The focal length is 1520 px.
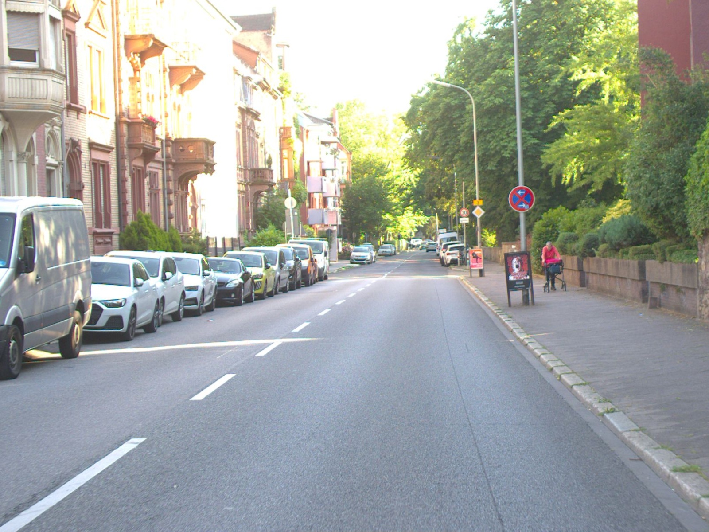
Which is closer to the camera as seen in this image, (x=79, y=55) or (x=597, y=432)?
(x=597, y=432)

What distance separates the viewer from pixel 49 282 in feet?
65.3

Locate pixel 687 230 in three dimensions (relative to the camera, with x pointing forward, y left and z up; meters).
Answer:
(28.18, -6.19, 0.65)

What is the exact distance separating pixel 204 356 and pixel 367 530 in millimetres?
13402

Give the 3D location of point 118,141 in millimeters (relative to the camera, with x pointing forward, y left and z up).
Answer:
(50718, 7869, 4142)

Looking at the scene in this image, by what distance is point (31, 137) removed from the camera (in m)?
38.5

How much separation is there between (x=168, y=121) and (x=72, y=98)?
15446mm

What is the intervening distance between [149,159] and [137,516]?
46.0 metres

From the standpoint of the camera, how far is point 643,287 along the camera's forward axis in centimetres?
3372

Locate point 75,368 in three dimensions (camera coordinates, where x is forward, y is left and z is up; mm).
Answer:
(20857, 3834, -1393)

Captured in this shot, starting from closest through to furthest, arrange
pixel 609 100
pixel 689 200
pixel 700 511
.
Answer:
pixel 700 511 < pixel 689 200 < pixel 609 100

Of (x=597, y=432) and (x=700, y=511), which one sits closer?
(x=700, y=511)

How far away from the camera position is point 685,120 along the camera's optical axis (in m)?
27.7

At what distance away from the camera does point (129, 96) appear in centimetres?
5233

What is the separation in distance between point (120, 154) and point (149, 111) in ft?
18.7

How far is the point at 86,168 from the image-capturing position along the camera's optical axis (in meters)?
46.6

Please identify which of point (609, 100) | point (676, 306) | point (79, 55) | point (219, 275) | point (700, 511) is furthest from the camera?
point (609, 100)

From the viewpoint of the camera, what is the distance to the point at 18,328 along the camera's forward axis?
18308 mm

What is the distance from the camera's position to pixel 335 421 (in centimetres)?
1319

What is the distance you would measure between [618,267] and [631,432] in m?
25.9

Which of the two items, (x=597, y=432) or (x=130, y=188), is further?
(x=130, y=188)

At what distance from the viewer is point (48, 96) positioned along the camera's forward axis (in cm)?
3786

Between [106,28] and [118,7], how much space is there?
2.41 meters
